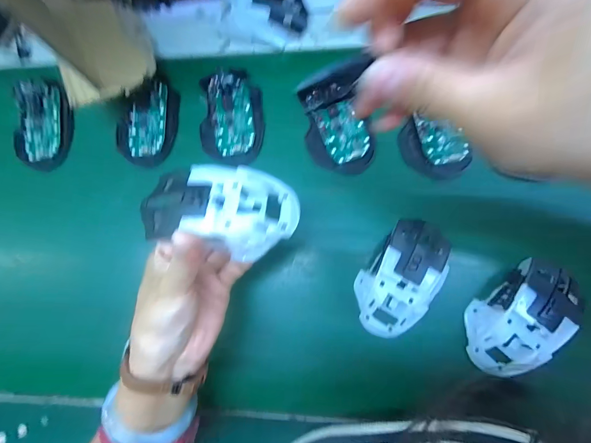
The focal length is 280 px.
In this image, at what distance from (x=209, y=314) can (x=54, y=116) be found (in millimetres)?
341

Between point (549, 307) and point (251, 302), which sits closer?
point (549, 307)

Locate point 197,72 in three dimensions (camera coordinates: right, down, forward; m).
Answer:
(-0.117, -0.179, 0.335)

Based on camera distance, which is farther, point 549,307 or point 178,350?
point 549,307

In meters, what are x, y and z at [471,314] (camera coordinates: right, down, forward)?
(0.170, 0.090, 0.269)

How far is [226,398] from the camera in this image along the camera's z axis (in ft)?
0.955

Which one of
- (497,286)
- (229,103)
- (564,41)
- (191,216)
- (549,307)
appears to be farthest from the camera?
(229,103)

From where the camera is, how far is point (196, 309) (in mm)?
206

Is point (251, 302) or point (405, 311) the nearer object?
point (405, 311)

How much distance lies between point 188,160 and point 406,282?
27.1 centimetres

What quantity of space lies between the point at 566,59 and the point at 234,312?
0.312 m

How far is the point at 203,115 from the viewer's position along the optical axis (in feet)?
1.087

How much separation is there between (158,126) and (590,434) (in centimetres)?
59.1

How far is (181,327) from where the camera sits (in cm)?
19.4

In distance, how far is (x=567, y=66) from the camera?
0.091 m

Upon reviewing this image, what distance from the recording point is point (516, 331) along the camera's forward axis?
0.239m

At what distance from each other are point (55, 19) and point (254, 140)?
288mm

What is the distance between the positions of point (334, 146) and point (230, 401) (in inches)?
11.53

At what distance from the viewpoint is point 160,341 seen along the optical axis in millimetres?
191

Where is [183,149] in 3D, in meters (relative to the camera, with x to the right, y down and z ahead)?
(-0.133, -0.086, 0.333)

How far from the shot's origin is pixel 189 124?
13.15 inches

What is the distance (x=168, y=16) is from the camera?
1.189ft

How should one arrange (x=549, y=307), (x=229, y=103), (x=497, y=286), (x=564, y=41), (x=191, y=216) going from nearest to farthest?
(x=564, y=41) < (x=191, y=216) < (x=549, y=307) < (x=497, y=286) < (x=229, y=103)
